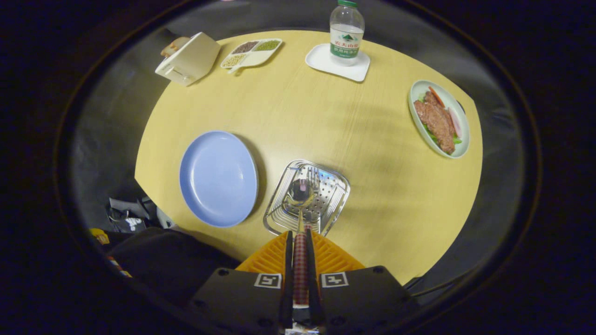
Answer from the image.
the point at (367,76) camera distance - 23.4 centimetres
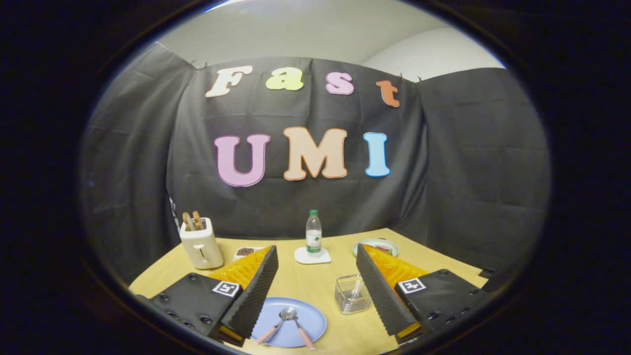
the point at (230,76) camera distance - 63.9 centimetres
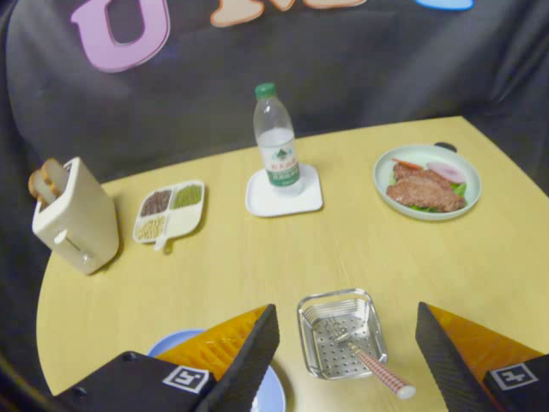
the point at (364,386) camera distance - 24.6 centimetres
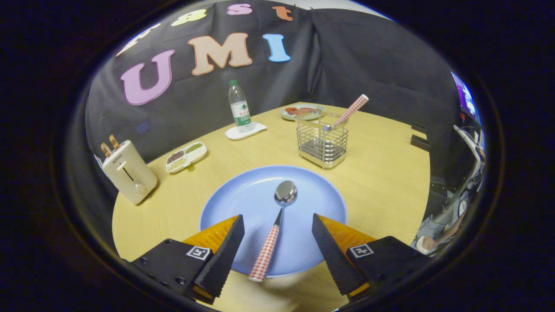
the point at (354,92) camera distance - 82.4 centimetres
